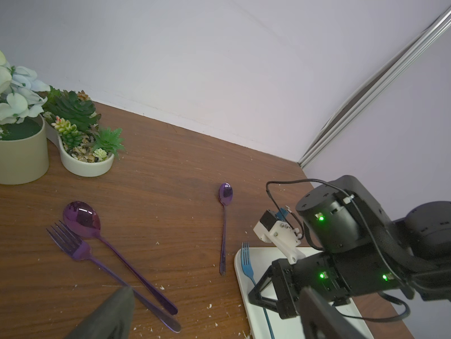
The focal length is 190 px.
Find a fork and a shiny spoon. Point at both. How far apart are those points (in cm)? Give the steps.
Fork: pixel (68, 241), depth ≈ 26.6 cm
Shiny spoon: pixel (81, 219), depth ≈ 27.7 cm
Offset in the image plane ≈ 2.9 cm
Depth offset = 27.7 - 26.6 = 1.1 cm
Total distance = √(offset in the image plane² + depth offset²) = √(2.9² + 1.1²) = 3.1 cm
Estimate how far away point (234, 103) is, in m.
0.591
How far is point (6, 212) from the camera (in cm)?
25.5
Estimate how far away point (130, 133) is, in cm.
46.3
